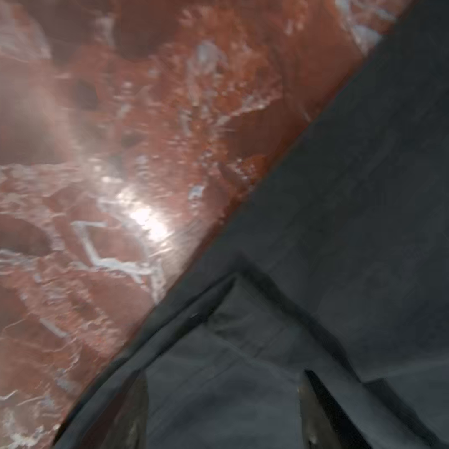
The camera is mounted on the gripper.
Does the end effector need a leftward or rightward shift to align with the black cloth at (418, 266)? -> Hmm, right.
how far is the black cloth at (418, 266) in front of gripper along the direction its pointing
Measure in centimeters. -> Estimated 2cm.
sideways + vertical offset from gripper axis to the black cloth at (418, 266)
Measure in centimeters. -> Go 7cm to the right and 3cm up.
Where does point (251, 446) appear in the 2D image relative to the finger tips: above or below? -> In the 2D image, point (251, 446) is below the finger tips.
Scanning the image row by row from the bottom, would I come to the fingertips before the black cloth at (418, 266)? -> Yes.
